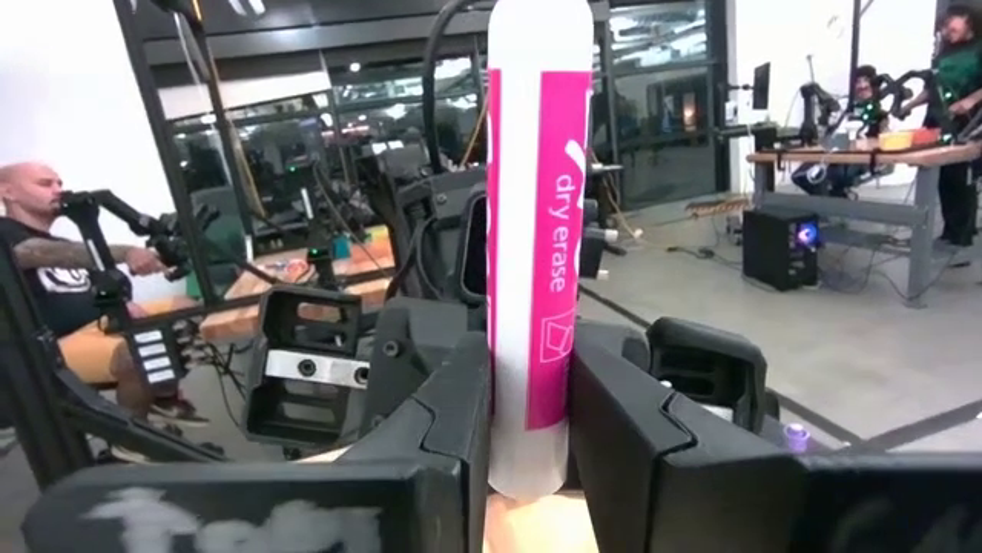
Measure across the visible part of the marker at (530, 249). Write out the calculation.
Physical size ≈ 1.6 cm
Edges: (487, 249), (579, 250)
Apparent size = √((579 − 487)² + (250 − 249)²) = 92 px
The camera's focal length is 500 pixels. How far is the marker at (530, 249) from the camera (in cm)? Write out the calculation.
Distance from the camera = focal length × physical size / apparent size = 500 × 1.6 / 92 = 8.7 cm
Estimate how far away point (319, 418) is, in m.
0.19
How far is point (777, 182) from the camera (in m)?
3.65
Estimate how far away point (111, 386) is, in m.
1.63
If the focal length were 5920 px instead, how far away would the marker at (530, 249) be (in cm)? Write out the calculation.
Distance from the camera = focal length × physical size / apparent size = 5920 × 1.6 / 92 = 103.0 cm
